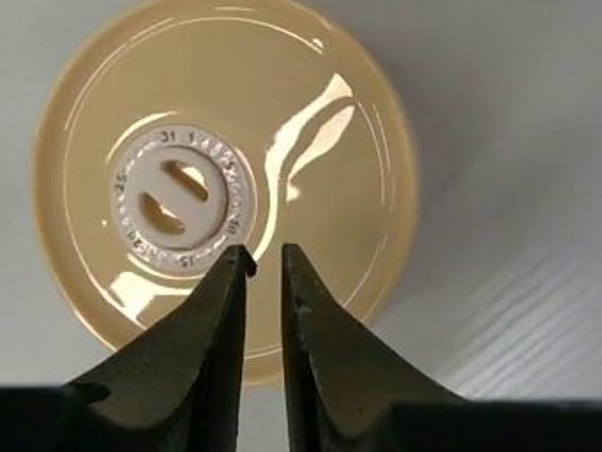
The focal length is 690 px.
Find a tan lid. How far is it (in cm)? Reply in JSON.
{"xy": [219, 119], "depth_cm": 19.7}
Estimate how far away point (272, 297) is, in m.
0.195
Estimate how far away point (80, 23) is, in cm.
27.8
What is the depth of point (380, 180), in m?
0.186
